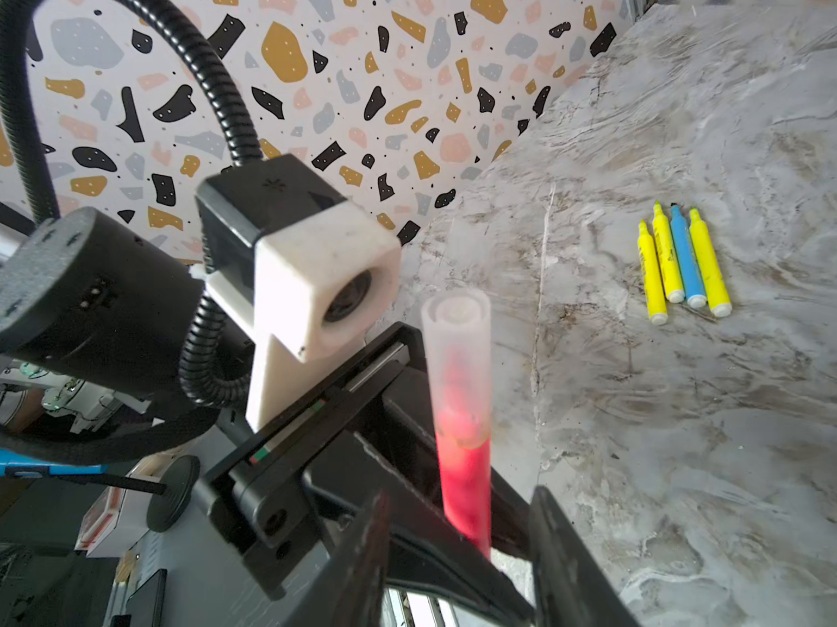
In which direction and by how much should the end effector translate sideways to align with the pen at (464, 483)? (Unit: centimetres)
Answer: right 0.3 centimetres
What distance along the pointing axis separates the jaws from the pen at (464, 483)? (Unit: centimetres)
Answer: 0.7 centimetres
